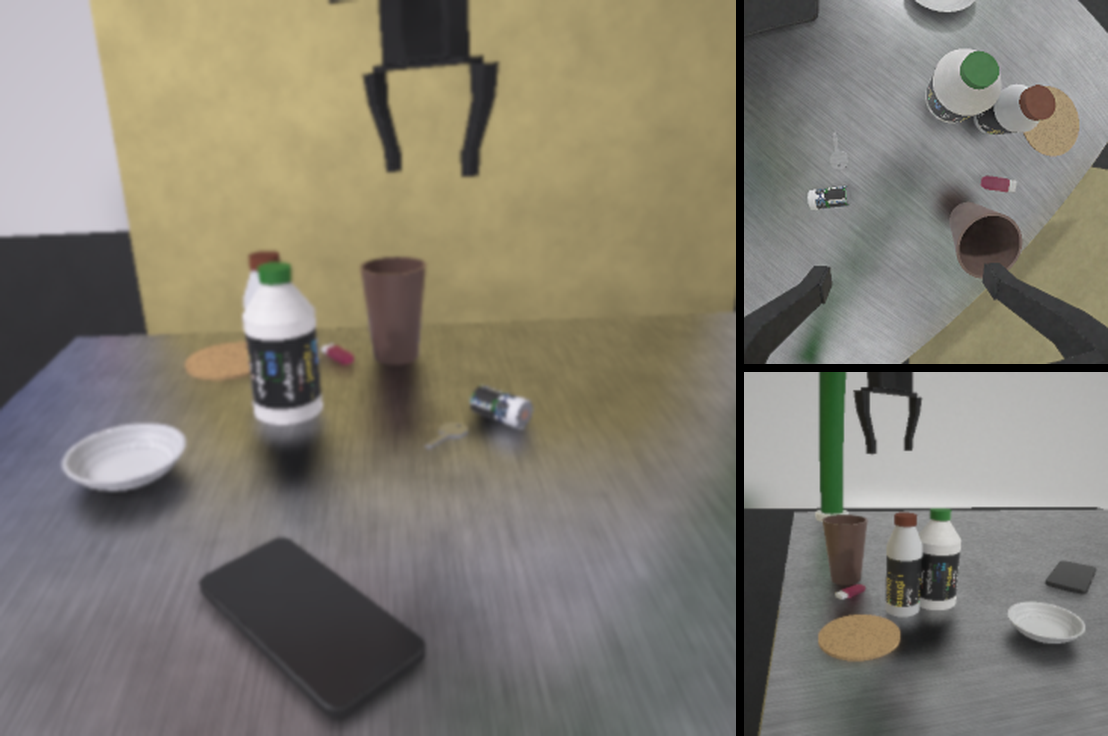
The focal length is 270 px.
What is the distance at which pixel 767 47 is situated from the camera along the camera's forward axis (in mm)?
308

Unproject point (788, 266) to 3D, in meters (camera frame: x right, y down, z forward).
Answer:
(-0.201, 0.122, 0.350)

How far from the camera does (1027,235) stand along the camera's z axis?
14.72 inches

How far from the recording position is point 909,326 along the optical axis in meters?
0.378

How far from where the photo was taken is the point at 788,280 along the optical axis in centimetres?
35.3

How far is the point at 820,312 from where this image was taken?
36.3 centimetres

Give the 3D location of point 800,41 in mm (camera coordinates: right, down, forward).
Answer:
(-163, -198, 312)

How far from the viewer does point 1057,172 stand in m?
0.366

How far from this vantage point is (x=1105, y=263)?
0.530 meters

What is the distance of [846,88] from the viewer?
327 millimetres

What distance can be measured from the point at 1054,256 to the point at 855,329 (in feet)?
1.934

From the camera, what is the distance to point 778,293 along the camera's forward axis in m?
0.354

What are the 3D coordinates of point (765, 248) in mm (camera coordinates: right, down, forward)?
(-235, 94, 343)
